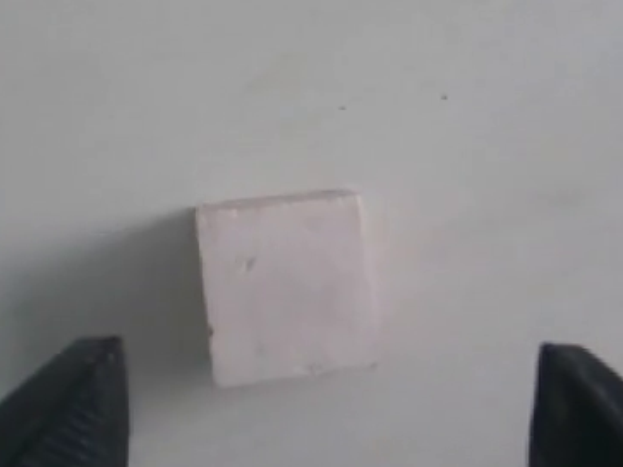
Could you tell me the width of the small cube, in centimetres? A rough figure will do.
4
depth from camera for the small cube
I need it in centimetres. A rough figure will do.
19
